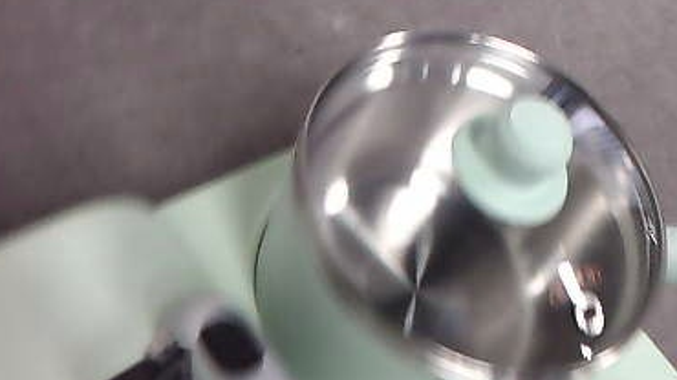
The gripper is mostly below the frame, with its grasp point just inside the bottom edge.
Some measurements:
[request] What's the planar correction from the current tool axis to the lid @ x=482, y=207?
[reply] Right by 0.8 cm; down by 5.2 cm.
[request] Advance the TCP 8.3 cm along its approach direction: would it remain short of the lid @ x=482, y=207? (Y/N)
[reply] Y.
